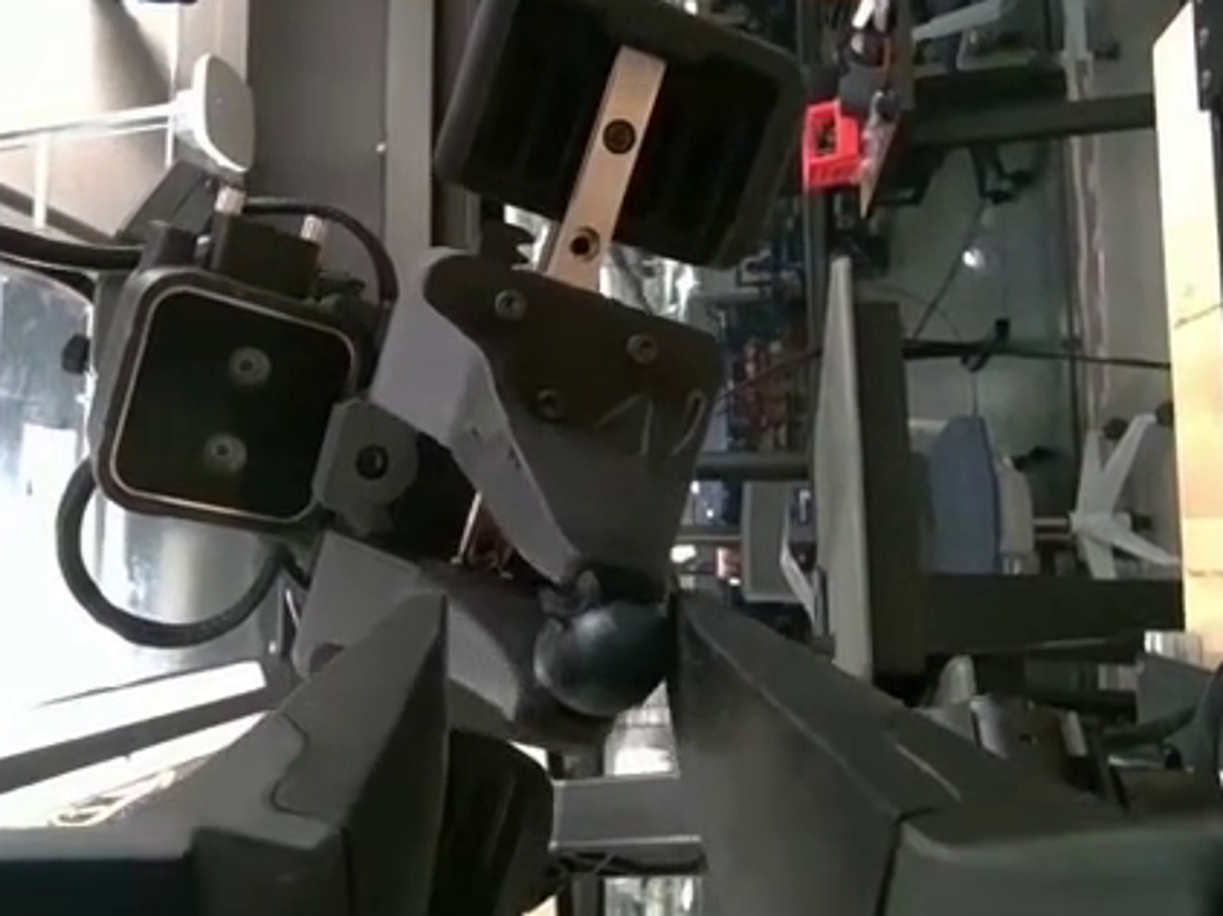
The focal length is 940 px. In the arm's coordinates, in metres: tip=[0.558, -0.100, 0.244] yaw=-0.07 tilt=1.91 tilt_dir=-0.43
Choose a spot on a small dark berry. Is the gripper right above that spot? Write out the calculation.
Small dark berry: pixel (607, 644)
Spot straight below the gripper: (571, 626)
Gap right in the image: about -0.006 m (as if seen from straight overhead; perspective puts the point's pixel right of the landing spot)
Gap up in the image: about 0.001 m
Image right, in the arm's axes = (cos(yaw), sin(yaw)) = (cos(-0.07), sin(-0.07)) = (0.998, -0.070)
Image up, in the arm's axes = (-sin(yaw), cos(yaw)) = (0.070, 0.998)
Move = gap right * image right + gap up * image up = -0.006 * (0.998, -0.070) + 0.001 * (0.070, 0.998) = (-0.006, 0.001) m
Target = tip + move = (0.558, -0.100) + (-0.006, 0.001) = (0.552, -0.099) m
Distance to move = sqrt((-0.006)^2 + 0.001^2) = 0.006 m
Lined up (within 0.02 m)? 0.006 < 0.02, so yes
